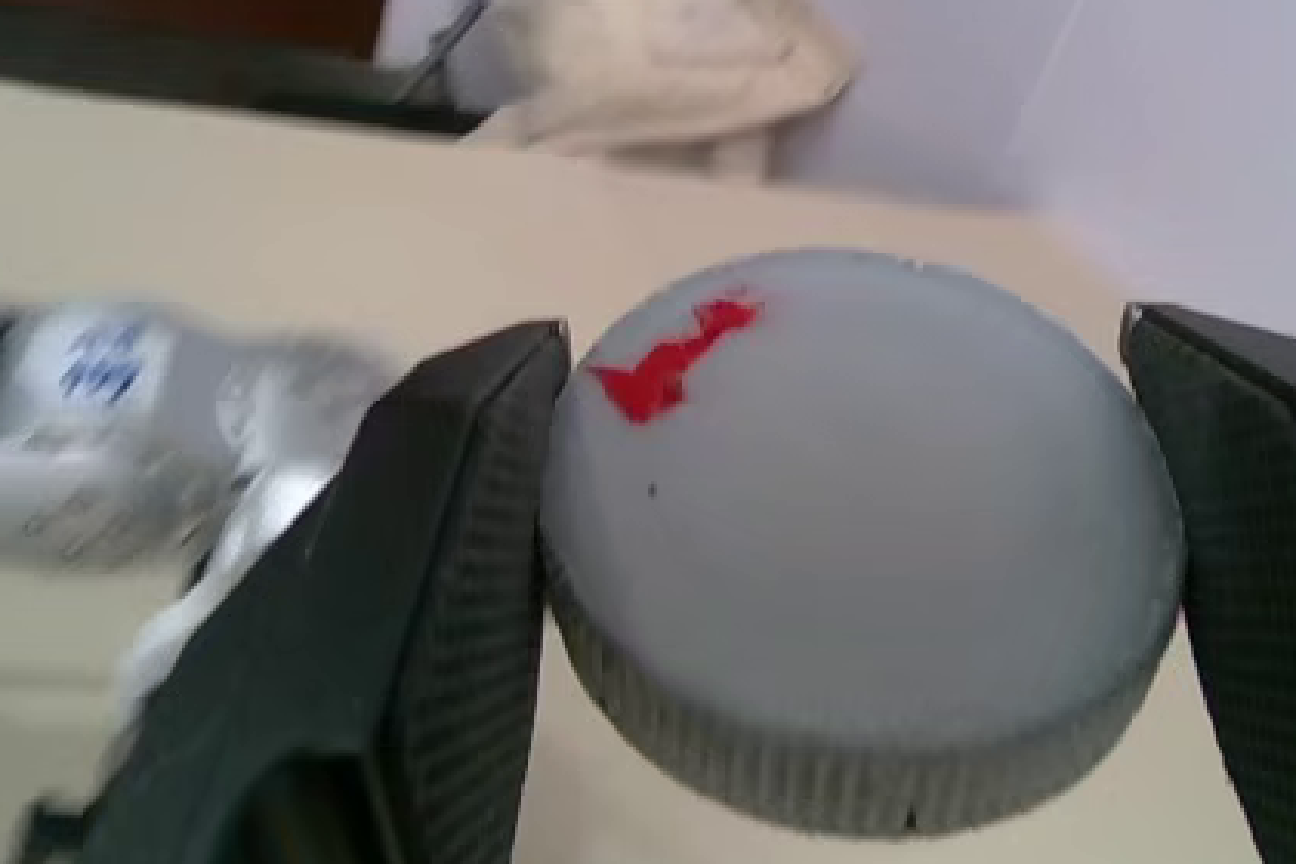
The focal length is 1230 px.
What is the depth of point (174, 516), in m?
0.293
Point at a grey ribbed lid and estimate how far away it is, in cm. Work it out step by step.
Position in the image: (859, 523)
Edge pixels: (543, 497), (1178, 592)
Size in pixels = √((1178 - 543)² + (592 - 497)²) = 642 px
Physical size ≈ 4.5 cm
Distance from the camera = focal length · physical size / size in pixels = 1230 · 4.5 / 642 = 8.6 cm
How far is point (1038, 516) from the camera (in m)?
0.087
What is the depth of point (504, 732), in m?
0.077
